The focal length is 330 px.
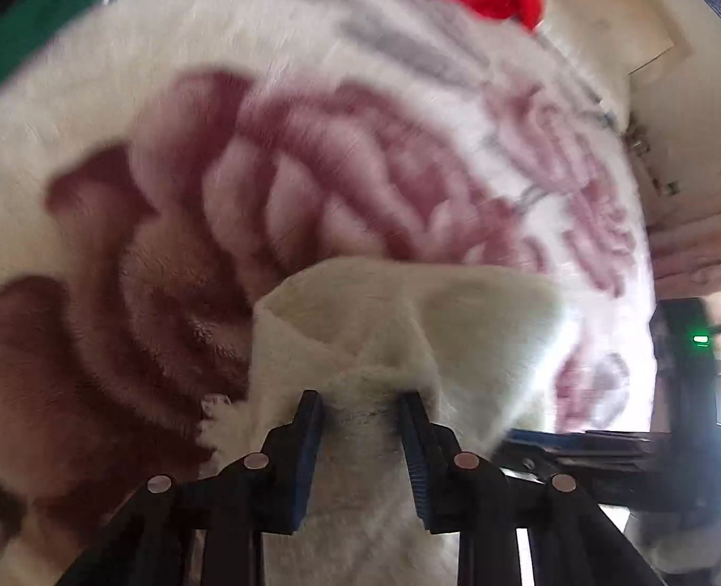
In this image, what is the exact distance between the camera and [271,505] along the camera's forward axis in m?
0.065

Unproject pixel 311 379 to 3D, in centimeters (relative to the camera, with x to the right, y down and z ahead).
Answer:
(-2.0, 3.5, 12.9)

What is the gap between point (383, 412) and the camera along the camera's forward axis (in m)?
0.124

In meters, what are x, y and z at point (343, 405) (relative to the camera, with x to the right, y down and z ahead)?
(-0.007, 0.045, 0.124)

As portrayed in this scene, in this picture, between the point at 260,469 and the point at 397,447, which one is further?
the point at 397,447

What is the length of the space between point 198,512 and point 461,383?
0.405 feet

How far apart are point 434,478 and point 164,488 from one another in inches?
2.81

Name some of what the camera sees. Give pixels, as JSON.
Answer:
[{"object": "white garment", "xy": [410, 324]}]

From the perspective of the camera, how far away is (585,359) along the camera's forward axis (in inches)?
12.27

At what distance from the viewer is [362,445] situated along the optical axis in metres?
0.124

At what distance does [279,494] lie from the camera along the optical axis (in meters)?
0.069

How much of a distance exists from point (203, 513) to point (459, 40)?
1.661 ft

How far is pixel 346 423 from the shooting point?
12.4cm

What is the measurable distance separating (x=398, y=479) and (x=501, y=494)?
72mm

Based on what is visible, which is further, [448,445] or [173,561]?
[448,445]

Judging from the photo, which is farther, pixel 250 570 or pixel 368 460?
pixel 368 460

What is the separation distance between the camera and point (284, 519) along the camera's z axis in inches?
2.46

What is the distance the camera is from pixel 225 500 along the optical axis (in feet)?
0.196
